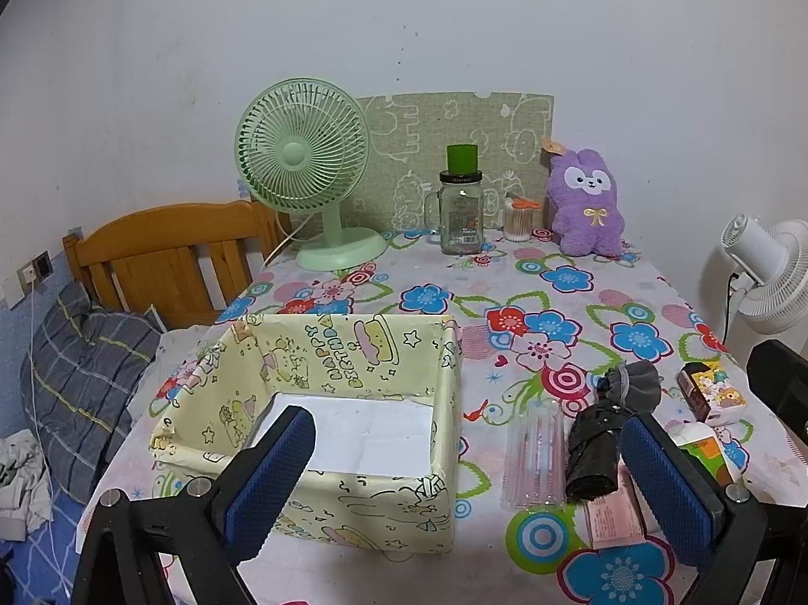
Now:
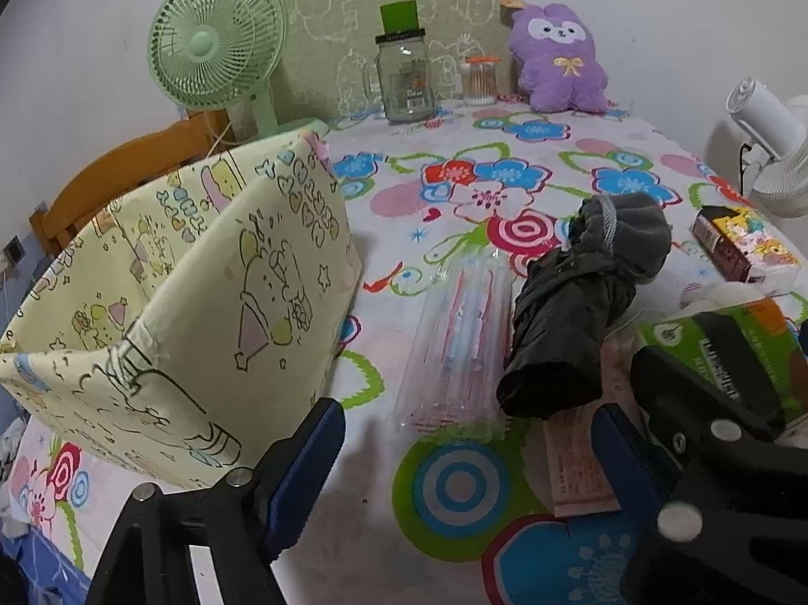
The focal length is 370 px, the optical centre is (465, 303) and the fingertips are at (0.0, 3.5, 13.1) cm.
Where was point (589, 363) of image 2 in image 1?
[613, 474]
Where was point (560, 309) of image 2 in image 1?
[601, 446]
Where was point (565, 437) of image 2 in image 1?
[597, 510]
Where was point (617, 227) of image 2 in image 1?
[629, 389]
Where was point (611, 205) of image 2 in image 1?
[626, 374]
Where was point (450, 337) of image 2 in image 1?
[536, 457]
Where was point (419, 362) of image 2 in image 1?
[515, 470]
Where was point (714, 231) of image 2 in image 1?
[690, 383]
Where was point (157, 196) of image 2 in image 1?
[306, 329]
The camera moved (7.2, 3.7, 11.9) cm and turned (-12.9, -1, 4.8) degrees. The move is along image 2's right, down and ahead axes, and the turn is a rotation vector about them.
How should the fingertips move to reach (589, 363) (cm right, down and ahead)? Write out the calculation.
In image 1: (613, 474)
Lens distortion: too large to triangulate
Estimated depth ≈ 11.5 cm
Right of the camera ≈ 4.0 cm
Down from the camera ≈ 2.0 cm
Offset = (right, down, depth) - fingertips = (4.0, 2.0, 11.5) - (0.0, 3.5, 13.1) = (4.0, -1.5, -1.6) cm
If I closed now, would that point be between the fingertips? no
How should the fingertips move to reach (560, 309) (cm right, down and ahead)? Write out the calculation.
In image 1: (601, 446)
Lens distortion: too large to triangulate
Estimated depth ≈ 13.1 cm
Right of the camera = (x - centre x) * depth / focal length = (560 - 465) * 13.1 / 370 = 3.4 cm
Down from the camera = (y - centre y) * depth / focal length = (309 - 303) * 13.1 / 370 = 0.2 cm
Offset = (right, down, depth) - fingertips = (3.4, 0.2, 13.1) - (0.0, 3.5, 13.1) = (3.4, -3.3, 0.0) cm
If I closed now, would that point be between the fingertips? no
